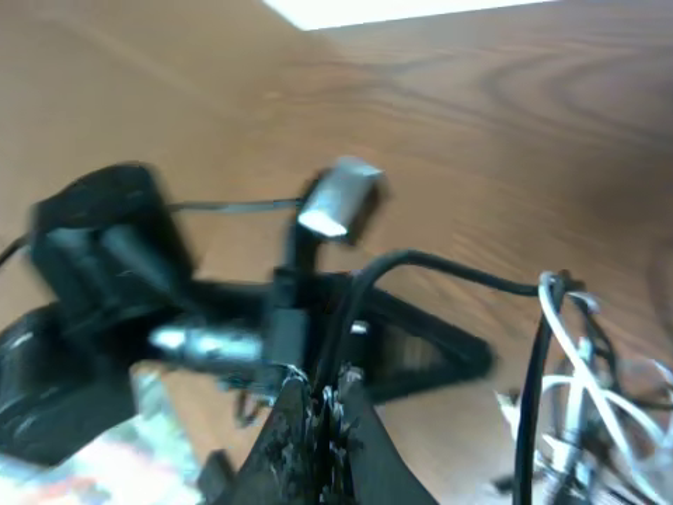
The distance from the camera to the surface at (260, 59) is 90.4 cm.
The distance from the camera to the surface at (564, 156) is 45.1 cm.
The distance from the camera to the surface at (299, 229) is 24.3 cm.
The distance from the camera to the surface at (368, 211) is 26.3 cm.
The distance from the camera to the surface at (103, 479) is 103.6 cm.
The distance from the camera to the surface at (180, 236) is 22.7 cm.
